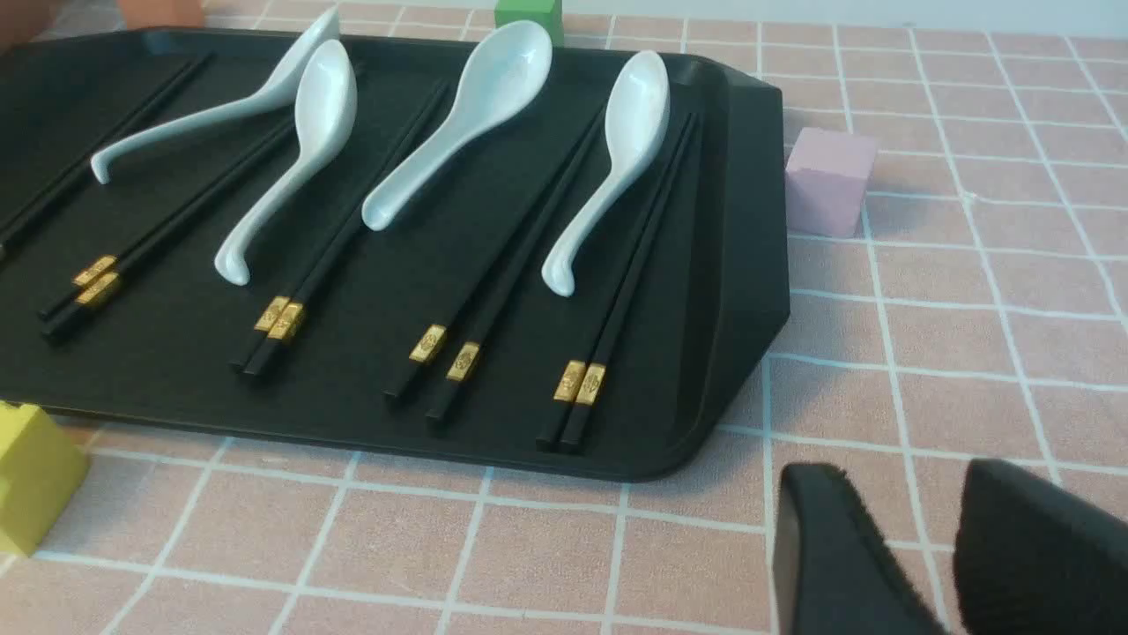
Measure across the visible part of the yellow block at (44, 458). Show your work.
True size ≈ 3.9 cm
Edge pixels: (44, 413), (44, 535)
Apparent size = 535 − 413 = 122 px
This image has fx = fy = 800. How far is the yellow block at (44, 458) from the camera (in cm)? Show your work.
Depth = focal length × true size ÷ apparent size = 800 × 3.9 ÷ 122 = 25.6 cm
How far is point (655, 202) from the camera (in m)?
0.377
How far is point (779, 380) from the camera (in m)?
0.301
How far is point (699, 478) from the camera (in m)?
0.270
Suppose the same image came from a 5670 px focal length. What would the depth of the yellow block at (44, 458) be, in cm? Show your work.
Depth = focal length × true size ÷ apparent size = 5670 × 3.9 ÷ 122 = 181.3 cm
